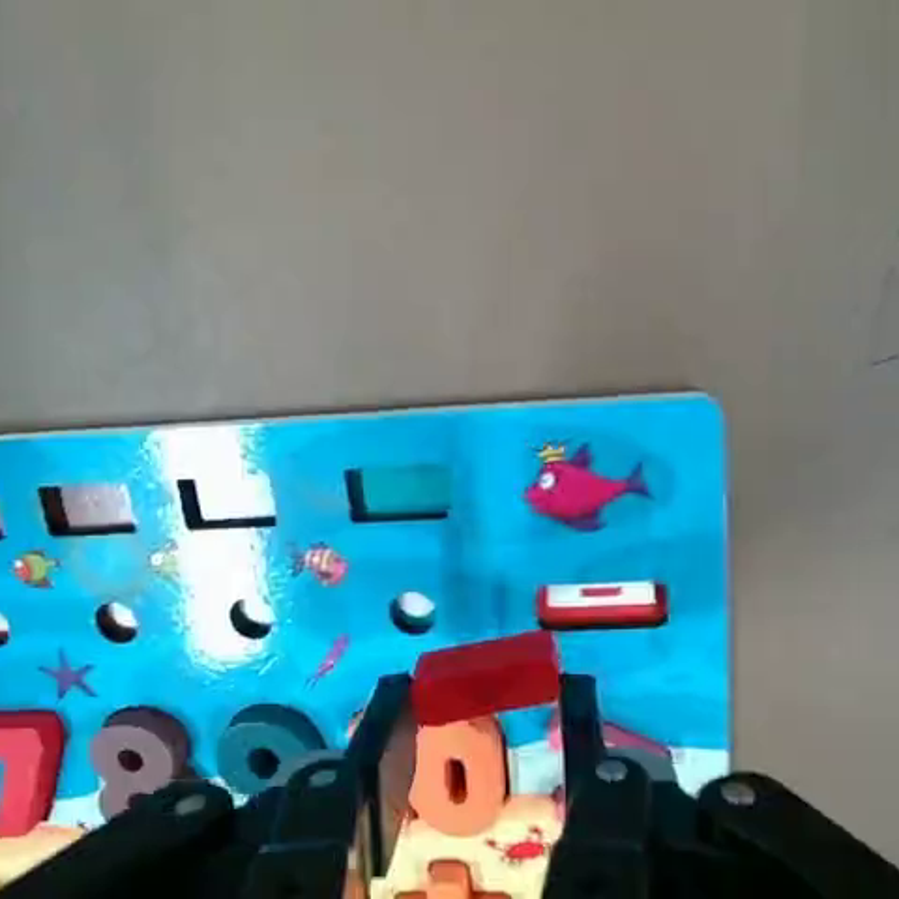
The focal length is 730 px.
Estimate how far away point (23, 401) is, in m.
0.19
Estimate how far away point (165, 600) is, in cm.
19.3
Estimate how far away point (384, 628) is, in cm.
18.9
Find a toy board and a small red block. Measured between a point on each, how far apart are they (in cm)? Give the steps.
Toy board: at (176, 600), depth ≈ 19.3 cm
Small red block: at (467, 682), depth ≈ 14.4 cm
Difference across the image ≈ 8.2 cm
Depth difference = 19.3 − 14.4 = 4.9 cm
Distance = √(difference across the image² + depth difference²) = √(8.2² + 4.9²) = 9.6 cm
